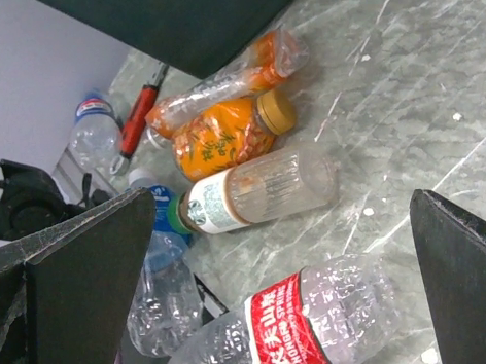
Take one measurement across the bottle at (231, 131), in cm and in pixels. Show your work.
Physical size ≈ 12.0 cm
Edge pixels: (174, 154), (293, 108)
Apparent size = √((293 − 174)² + (154 − 108)²) = 128 px
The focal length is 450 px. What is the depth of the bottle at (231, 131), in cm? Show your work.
Distance = focal length × physical size / apparent size = 450 × 12.0 / 128 = 42.2 cm
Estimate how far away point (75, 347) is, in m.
0.098
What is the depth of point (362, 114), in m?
0.377
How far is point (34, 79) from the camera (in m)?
0.712
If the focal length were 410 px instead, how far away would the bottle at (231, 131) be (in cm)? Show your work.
Distance = focal length × physical size / apparent size = 410 × 12.0 / 128 = 38.4 cm
